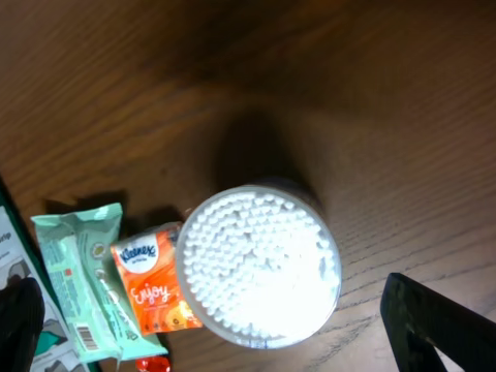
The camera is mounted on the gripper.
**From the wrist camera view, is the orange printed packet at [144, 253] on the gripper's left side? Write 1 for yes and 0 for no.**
1

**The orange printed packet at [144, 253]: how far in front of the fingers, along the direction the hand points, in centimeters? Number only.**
12.4

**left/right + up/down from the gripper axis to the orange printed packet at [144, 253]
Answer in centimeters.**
left by 4.5, down by 7.2

